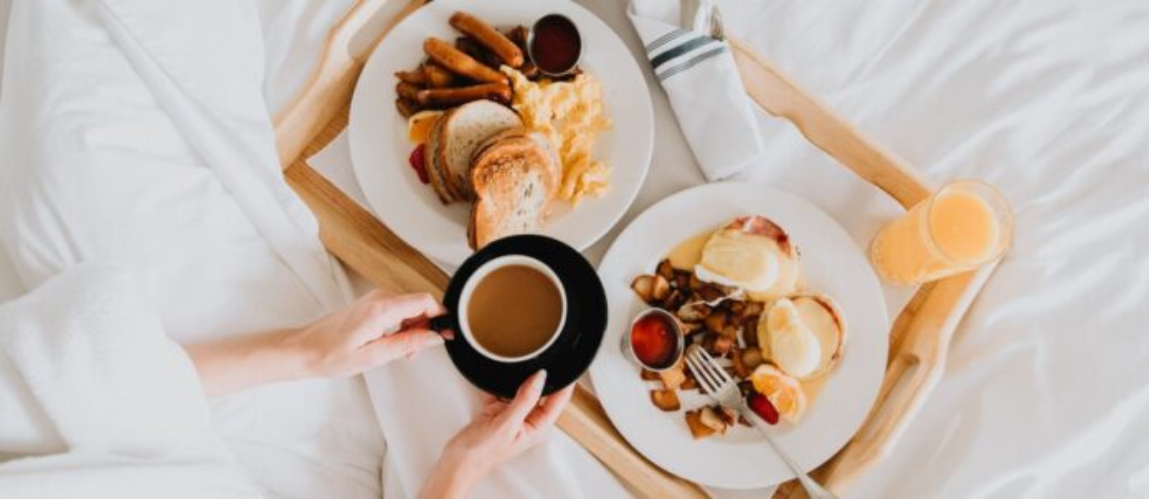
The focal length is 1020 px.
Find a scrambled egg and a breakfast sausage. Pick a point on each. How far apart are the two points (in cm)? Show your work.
Scrambled egg: at (567, 128), depth ≈ 94.8 cm
Breakfast sausage: at (464, 95), depth ≈ 92.8 cm
Offset in the image plane ≈ 9.7 cm
Depth offset = 94.8 - 92.8 = 2.0 cm
Distance = √(offset in the image plane² + depth offset²) = √(9.7² + 2.0²) = 9.9 cm
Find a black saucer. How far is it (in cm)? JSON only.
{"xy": [568, 339], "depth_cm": 80.3}
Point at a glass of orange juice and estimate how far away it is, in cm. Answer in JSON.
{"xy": [945, 235], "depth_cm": 88.3}
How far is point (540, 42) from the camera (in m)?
0.953
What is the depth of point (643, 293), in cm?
92.7
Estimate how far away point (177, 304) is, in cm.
87.8
